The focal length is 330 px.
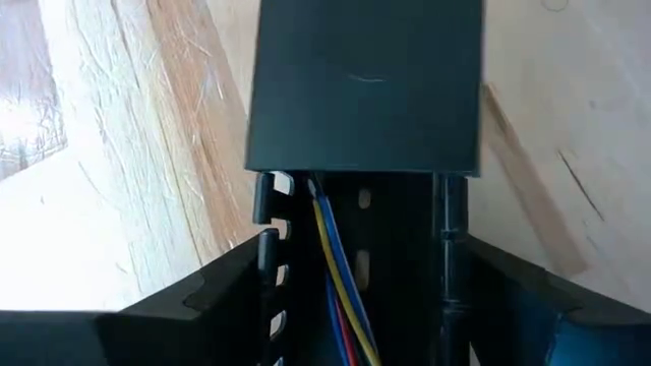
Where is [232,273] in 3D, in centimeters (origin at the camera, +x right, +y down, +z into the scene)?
(-2.1, 1.9, 7.2)

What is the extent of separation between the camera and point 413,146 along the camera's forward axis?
0.068 meters

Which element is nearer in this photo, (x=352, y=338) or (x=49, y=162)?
(x=352, y=338)

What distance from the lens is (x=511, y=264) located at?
7.8 cm

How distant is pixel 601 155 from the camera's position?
4.14 inches

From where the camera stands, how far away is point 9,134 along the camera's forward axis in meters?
0.165

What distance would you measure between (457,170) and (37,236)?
0.604 ft

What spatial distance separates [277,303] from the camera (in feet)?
0.293

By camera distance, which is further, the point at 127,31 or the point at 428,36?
the point at 127,31

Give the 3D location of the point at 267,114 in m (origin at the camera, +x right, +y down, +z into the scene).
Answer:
(-0.014, -0.016, 0.075)

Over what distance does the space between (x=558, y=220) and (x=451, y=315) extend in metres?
0.059

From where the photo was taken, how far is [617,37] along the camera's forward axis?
10.9 cm

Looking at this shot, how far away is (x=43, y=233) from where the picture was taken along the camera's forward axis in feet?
0.495

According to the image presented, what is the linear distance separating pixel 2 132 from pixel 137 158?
8.5 centimetres

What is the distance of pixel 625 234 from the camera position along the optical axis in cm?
10.1

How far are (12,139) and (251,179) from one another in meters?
0.133

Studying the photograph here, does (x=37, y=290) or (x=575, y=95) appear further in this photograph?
(x=37, y=290)
